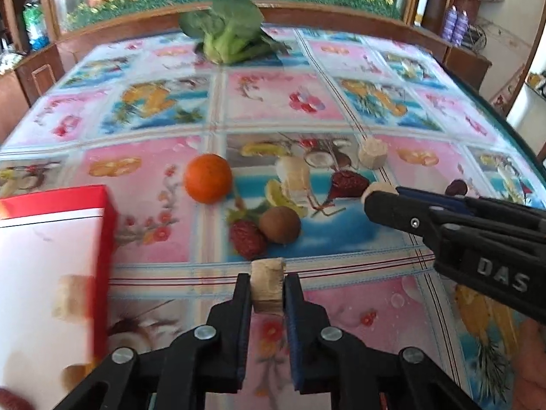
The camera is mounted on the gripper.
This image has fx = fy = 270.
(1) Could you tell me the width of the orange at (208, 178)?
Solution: 3 centimeters
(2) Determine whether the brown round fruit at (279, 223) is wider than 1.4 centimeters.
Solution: yes
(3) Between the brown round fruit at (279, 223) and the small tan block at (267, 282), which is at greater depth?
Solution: the brown round fruit
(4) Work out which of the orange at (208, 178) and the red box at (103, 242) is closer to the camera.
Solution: the red box
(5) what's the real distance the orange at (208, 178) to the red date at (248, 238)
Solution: 5 centimeters
